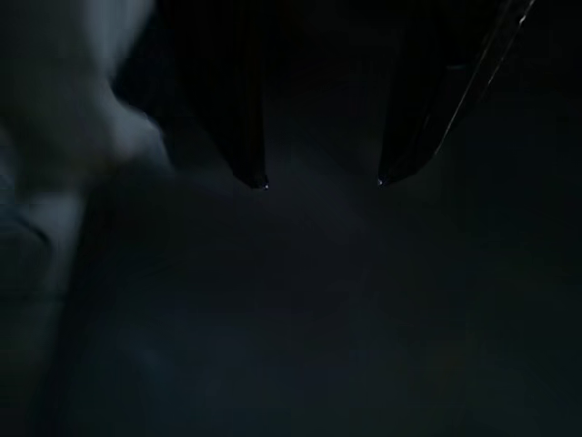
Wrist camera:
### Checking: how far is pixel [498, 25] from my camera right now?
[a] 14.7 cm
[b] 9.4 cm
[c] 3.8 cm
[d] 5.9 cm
d

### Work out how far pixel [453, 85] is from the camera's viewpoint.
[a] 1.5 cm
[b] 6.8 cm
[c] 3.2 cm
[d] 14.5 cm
b

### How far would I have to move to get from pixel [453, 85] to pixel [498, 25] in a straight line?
1.1 cm

